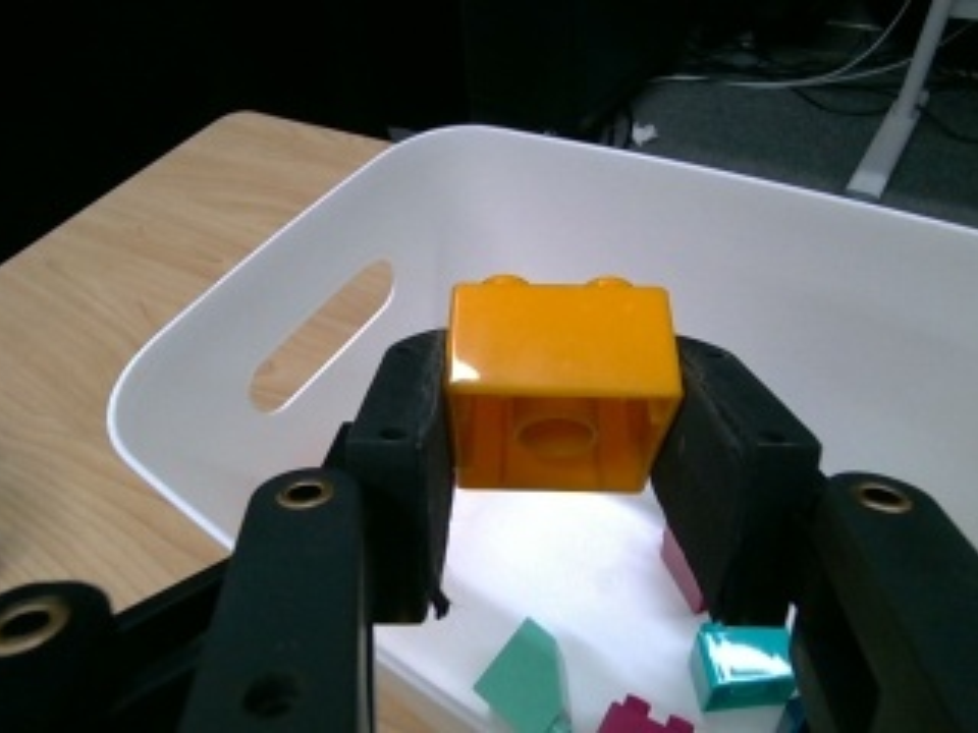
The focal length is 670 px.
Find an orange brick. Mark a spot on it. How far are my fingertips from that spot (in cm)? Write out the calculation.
Where the fingertips would meet: pixel (552, 404), depth ≈ 11.2 cm
Orange brick: pixel (563, 404), depth ≈ 9.0 cm
Ahead = object depth − fingertip depth = 9.0 − 11.2 = -2.2 cm
Right of the fingertips ≈ 0.0 cm
Down from the fingertips ≈ -0.1 cm
Straight-line distance = √(ahead² + right² + down²) = √((-2.2)² + 0.0² + (-0.1)²) = 2.2 cm
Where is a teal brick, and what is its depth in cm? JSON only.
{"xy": [738, 667], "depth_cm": 23.0}
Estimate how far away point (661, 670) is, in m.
0.260
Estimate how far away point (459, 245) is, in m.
0.303
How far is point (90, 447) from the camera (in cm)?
38.0
